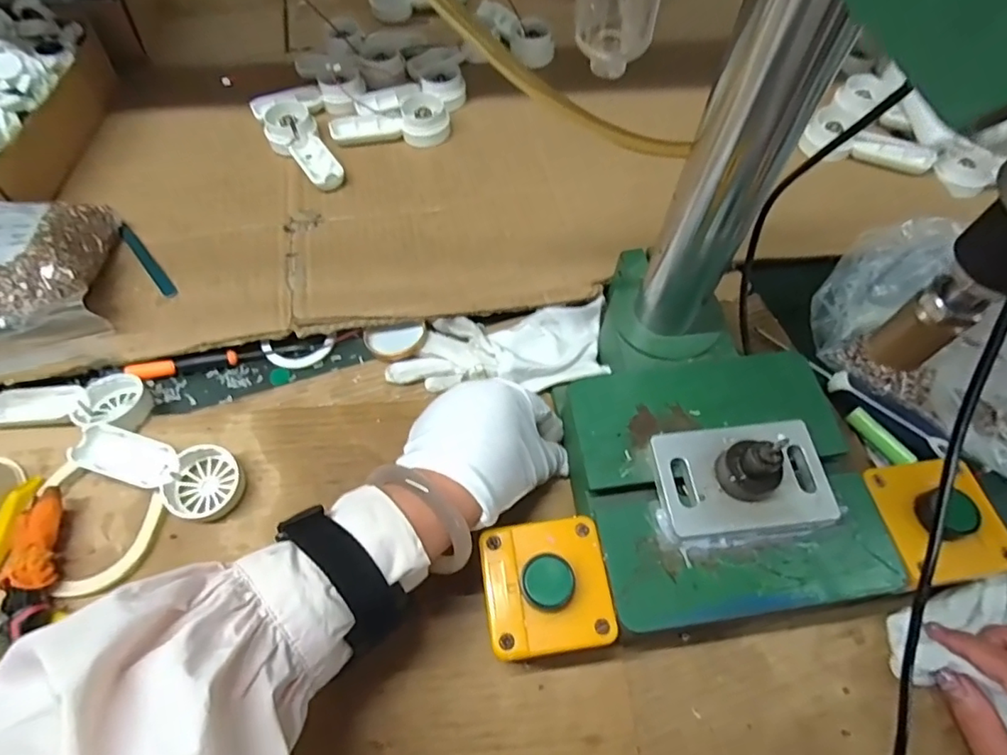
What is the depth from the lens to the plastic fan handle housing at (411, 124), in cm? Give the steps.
Edges: (335, 142), (446, 106)
Actual span across the line of sight ≈ 11.2 cm
Apparent span = sqrt((446 - 335)^2 + (142 - 106)^2) = 117 px
Focal length ≈ 560 px
Distance from the camera = focal length * actual span / apparent span = 560 * 11.2 / 117 = 53.6 cm
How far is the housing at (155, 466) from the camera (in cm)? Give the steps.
Edges: (67, 456), (243, 491)
Actual span across the line of sight ≈ 12.2 cm
Apparent span = sqrt((243 - 67)^2 + (491 - 456)^2) = 179 px
Distance from the camera = focal length * actual span / apparent span = 560 * 12.2 / 179 = 38.2 cm
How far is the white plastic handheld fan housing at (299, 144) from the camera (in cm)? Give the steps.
Edges: (278, 102), (330, 191)
Actual span across the line of sight ≈ 9.6 cm
Apparent span = sqrt((330 - 278)^2 + (191 - 102)^2) = 103 px
Distance from the camera = focal length * actual span / apparent span = 560 * 9.6 / 103 = 52.2 cm
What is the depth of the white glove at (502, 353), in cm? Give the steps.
Edges: (385, 370), (598, 340)
Actual span across the line of sight ≈ 16.4 cm
Apparent span = sqrt((598 - 385)^2 + (370 - 340)^2) = 215 px
Distance from the camera = focal length * actual span / apparent span = 560 * 16.4 / 215 = 42.7 cm
